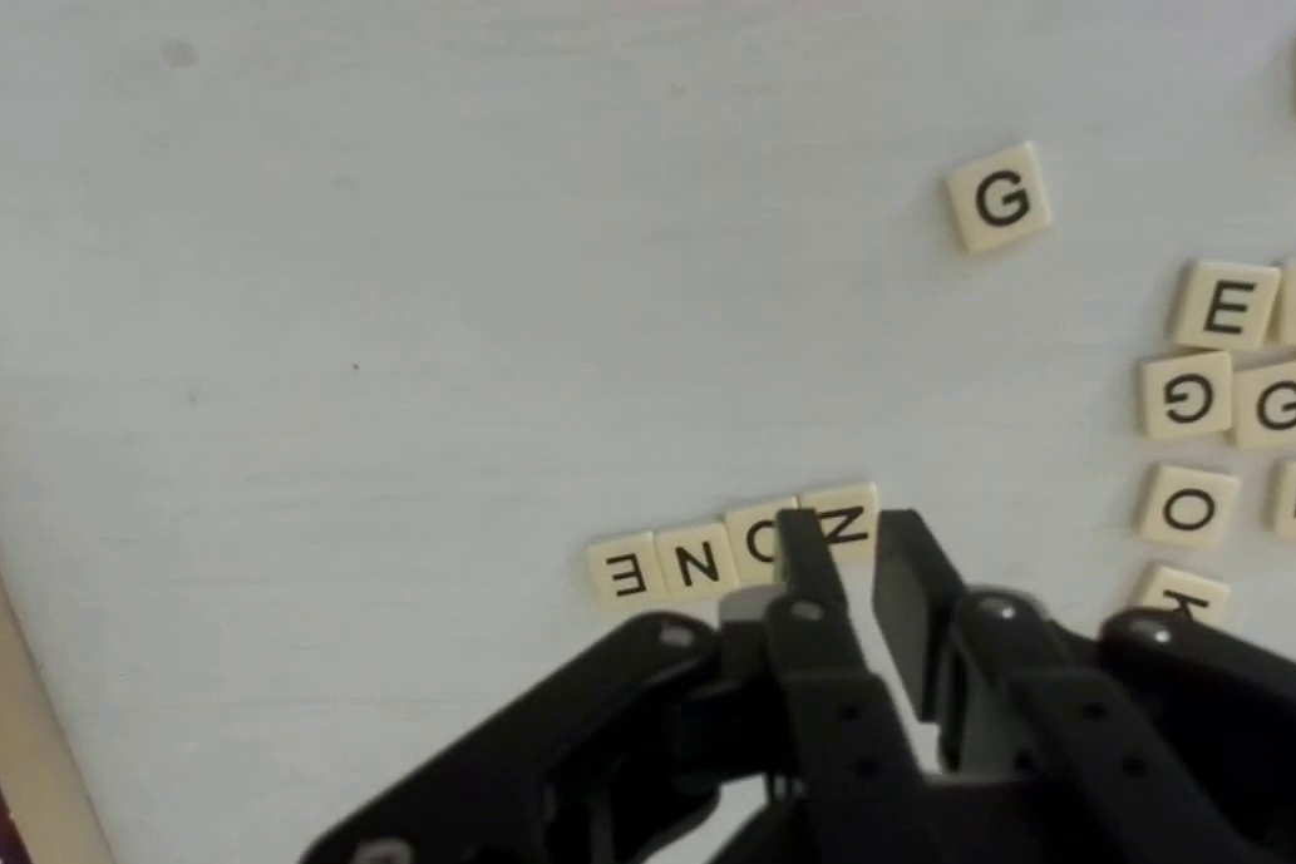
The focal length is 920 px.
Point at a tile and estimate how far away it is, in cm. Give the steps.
Position in the image: (996, 186)
Opposite edges: (955, 215), (1042, 183)
Size in pixels = sqrt((1042 - 955)**2 + (215 - 183)**2) = 93 px
Real size ~ 1.9 cm
Depth = focal length * real size / size in pixels = 920 * 1.9 / 93 = 18.8 cm
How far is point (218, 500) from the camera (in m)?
0.25
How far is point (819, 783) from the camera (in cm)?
8.7
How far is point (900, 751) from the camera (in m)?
0.09
